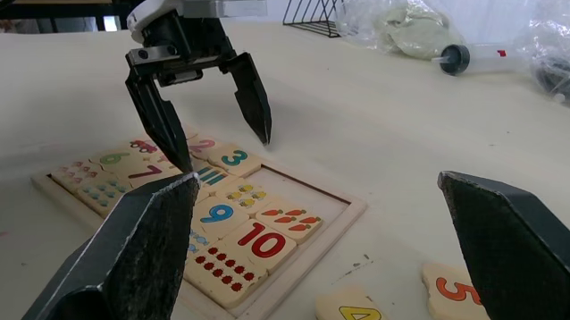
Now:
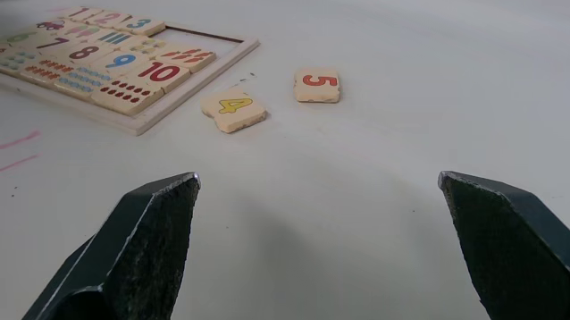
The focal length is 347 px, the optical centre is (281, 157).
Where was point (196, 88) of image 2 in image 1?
[305, 273]
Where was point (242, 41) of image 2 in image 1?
[350, 203]
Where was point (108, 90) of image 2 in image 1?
[204, 262]
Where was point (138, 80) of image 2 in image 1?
[239, 250]
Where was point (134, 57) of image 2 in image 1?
[232, 211]
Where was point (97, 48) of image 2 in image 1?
hidden
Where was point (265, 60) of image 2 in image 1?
[380, 237]
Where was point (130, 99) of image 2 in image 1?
[231, 284]
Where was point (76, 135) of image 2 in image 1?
out of view
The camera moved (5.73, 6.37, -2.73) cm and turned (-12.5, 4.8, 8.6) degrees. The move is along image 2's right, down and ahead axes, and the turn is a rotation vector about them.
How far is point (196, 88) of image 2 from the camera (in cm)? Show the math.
Match in image 1: (305, 273)
Lens distortion: small
Corrected for the turn = (305, 273) rotated by (12.5, -4.8, -8.6) degrees = (286, 191)
Disparity in y = 191 - 88 = 103 px
Pixels from centre = 191 - 157 = 34 px
Depth = (focal length × move down - pixels from centre × move ahead) / disparity = (347 × 6.37 - 34 × (-2.73)) / 103 = (2210.39 - (-92.82)) / 103 = 2303.21 / 103 = 22.4 cm
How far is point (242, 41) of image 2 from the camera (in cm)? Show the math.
Match in image 1: (350, 203)
Lens distortion: small
Corrected for the turn = (350, 203) rotated by (12.5, -4.8, -8.6) degrees = (320, 119)
Disparity in x = 320 - 242 = 78 px
Pixels from centre = 320 - 281 = 39 px
Depth = (focal length × move right - pixels from centre × move ahead) / disparity = (347 × 5.73 - 39 × (-2.73)) / 78 = (1988.31 - (-106.47)) / 78 = 2094.78 / 78 = 26.9 cm
